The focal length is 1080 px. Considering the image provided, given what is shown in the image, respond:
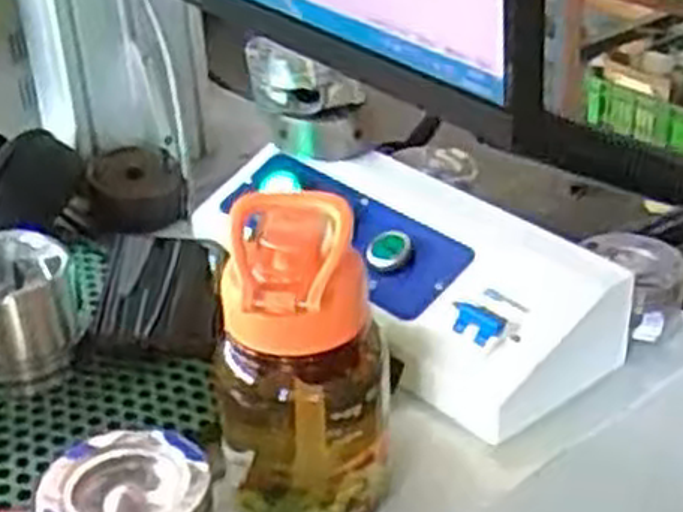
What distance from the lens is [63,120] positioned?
0.943 m

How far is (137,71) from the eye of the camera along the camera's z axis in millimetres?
882

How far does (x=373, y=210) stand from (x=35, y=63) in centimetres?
34.6

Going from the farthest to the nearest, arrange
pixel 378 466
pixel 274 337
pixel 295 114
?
pixel 295 114 → pixel 378 466 → pixel 274 337

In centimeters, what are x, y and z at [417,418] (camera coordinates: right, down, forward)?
(4.6, 9.8, 65.4)

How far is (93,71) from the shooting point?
888 mm

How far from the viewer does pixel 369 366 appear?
0.547 m

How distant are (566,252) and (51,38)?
1.495 ft

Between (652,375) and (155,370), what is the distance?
1.014 feet

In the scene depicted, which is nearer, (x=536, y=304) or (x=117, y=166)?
(x=536, y=304)

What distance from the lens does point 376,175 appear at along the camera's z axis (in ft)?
2.584

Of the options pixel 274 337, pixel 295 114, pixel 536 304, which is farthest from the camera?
pixel 295 114

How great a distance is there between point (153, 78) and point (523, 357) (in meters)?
0.416

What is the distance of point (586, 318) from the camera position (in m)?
0.632

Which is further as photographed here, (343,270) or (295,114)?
(295,114)

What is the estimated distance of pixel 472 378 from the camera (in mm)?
635

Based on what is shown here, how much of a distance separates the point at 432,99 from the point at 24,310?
0.318m

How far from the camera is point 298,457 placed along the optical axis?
0.576m

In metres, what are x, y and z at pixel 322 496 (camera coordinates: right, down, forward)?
(-0.010, 0.124, 0.560)

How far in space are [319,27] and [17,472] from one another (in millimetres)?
295

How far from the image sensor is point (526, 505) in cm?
61.3

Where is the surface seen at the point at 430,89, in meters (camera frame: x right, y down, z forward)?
(0.037, -0.069, 0.449)
